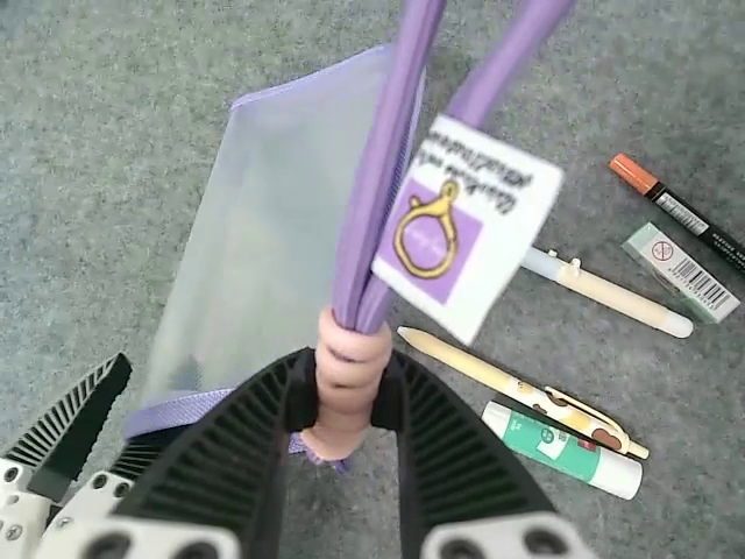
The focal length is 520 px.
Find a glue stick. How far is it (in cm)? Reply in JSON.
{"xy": [559, 443], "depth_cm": 27.0}
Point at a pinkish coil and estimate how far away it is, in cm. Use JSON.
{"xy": [350, 402], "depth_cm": 11.8}
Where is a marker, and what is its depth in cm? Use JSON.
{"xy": [676, 210], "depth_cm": 28.4}
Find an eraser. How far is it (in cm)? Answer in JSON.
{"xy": [681, 274], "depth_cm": 26.9}
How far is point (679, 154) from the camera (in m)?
0.292
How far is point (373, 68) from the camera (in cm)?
32.9
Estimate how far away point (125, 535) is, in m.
0.070
